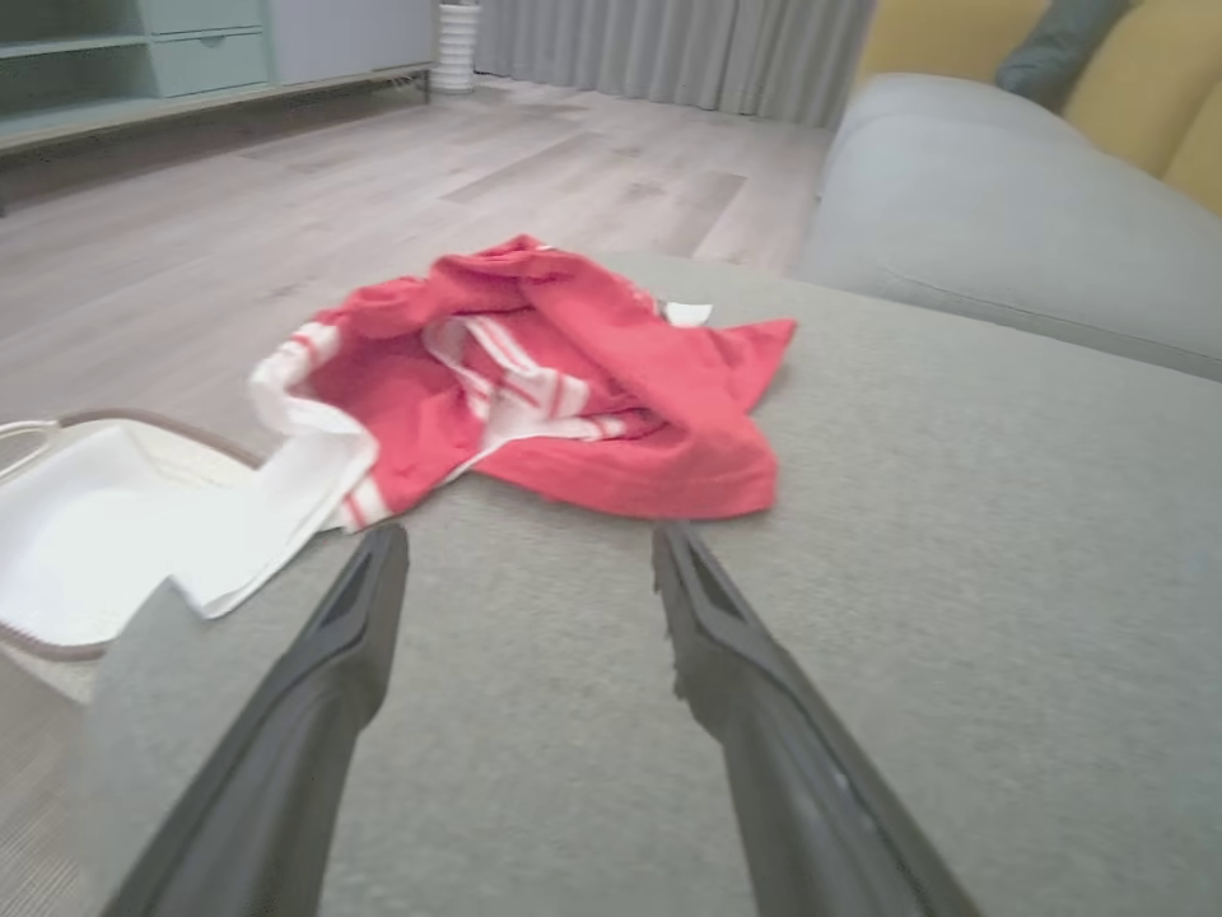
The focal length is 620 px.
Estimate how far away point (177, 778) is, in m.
0.183
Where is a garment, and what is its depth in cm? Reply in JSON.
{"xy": [507, 367], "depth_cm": 26.5}
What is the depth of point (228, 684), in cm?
19.8
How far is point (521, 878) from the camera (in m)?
0.159
